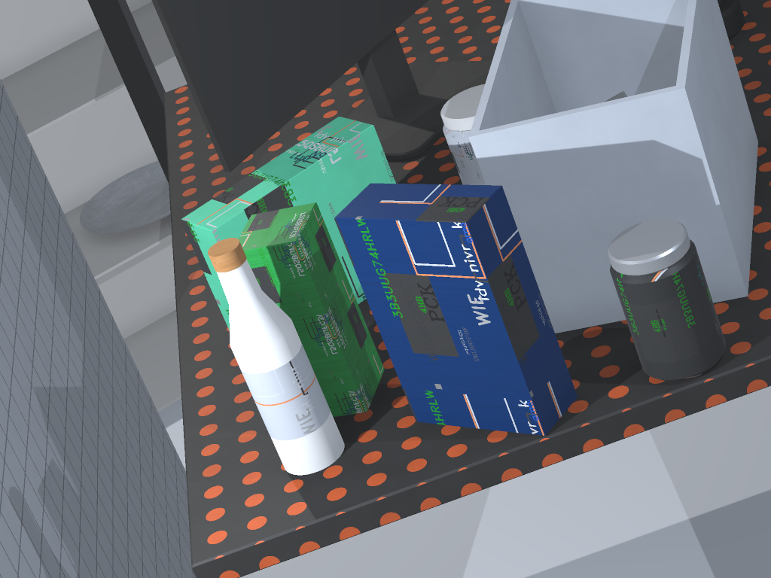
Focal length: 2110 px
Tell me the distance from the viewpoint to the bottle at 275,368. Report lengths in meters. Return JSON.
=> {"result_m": 1.88}
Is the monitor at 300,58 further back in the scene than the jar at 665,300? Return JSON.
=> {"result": true}
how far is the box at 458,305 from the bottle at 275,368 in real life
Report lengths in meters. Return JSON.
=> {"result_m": 0.18}
